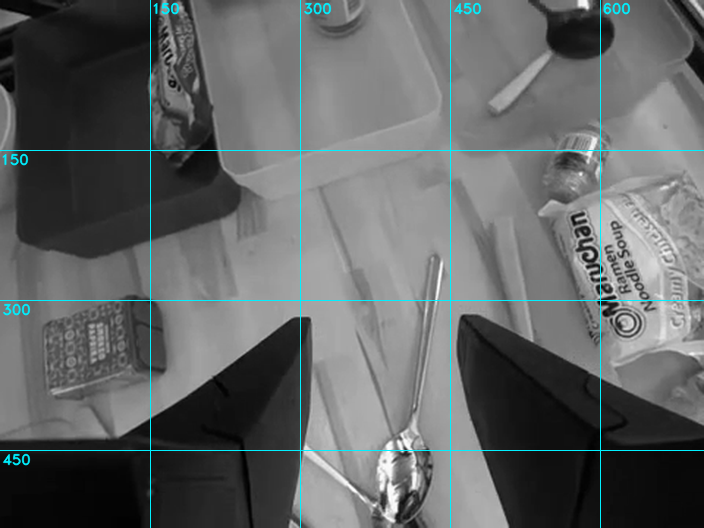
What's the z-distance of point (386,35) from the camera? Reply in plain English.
Somewhere near 483 mm.
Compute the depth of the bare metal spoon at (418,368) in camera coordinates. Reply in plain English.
Roughly 378 mm from the viewpoint.
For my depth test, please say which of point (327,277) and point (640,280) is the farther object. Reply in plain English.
Farther: point (327,277)
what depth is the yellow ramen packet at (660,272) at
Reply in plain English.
It's 335 mm away.
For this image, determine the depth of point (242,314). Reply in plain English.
Roughly 416 mm.
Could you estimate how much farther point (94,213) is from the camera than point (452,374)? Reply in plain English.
Close to 97 mm.
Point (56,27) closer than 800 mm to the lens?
yes
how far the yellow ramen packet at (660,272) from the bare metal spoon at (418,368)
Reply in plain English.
I'd say 187 mm.
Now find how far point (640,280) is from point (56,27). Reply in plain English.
My estimate is 592 mm.
